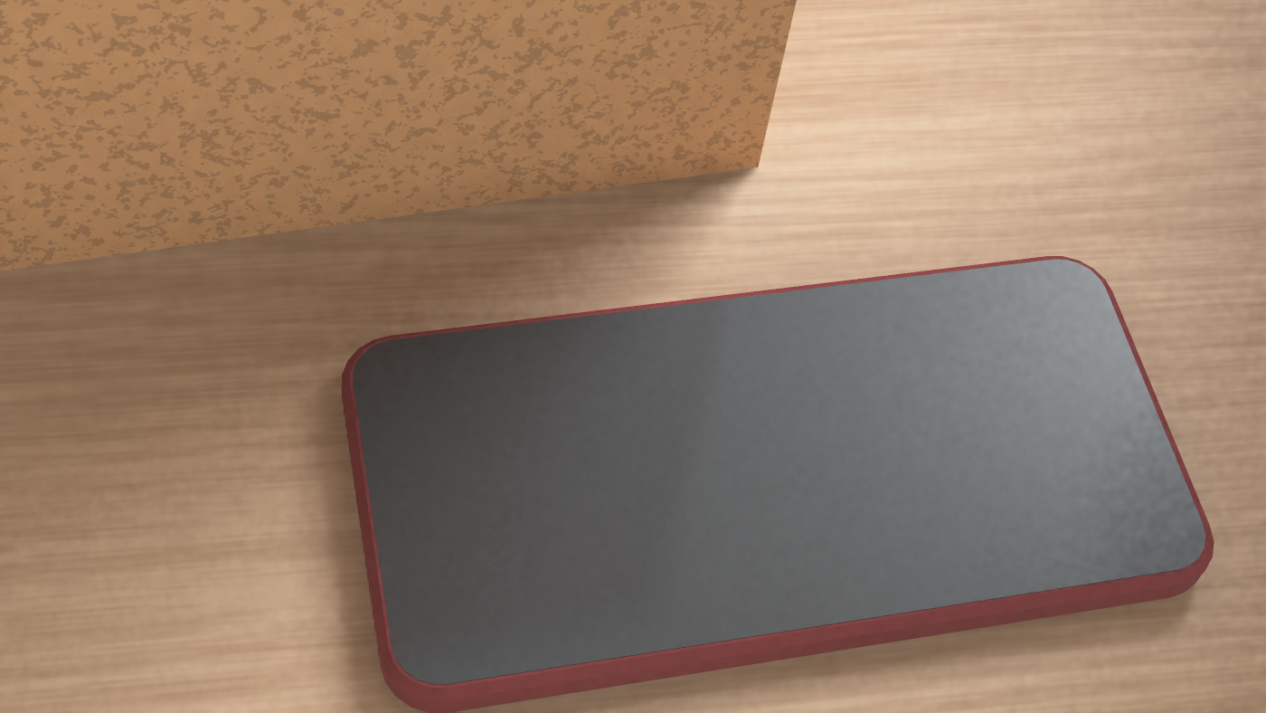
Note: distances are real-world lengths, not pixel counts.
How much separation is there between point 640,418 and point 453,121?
2.44 inches

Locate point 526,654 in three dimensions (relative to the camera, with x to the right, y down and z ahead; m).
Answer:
(-0.017, 0.047, 0.289)

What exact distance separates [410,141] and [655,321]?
0.176ft

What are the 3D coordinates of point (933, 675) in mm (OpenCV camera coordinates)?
(49, 52, 302)

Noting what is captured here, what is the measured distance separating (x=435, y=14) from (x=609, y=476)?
0.08 m

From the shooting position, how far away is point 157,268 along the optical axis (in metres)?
0.33

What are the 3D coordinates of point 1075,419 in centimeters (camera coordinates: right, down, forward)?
(7.7, 1.1, 32.2)

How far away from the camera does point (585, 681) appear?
0.29 metres

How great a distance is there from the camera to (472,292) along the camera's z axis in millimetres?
335

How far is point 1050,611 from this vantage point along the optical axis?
30.6cm

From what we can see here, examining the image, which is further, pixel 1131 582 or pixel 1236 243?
pixel 1236 243

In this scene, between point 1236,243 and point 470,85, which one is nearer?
point 470,85

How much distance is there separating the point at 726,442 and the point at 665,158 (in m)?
0.06

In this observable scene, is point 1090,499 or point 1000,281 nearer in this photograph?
point 1090,499

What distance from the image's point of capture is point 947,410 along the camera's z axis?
32.0 cm

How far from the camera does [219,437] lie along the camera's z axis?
0.31 metres

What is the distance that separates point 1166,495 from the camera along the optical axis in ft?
1.03

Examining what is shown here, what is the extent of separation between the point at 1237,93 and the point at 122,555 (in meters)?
0.24

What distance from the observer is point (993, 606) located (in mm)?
301

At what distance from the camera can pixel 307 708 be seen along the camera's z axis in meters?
0.29

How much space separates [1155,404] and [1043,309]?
0.03m
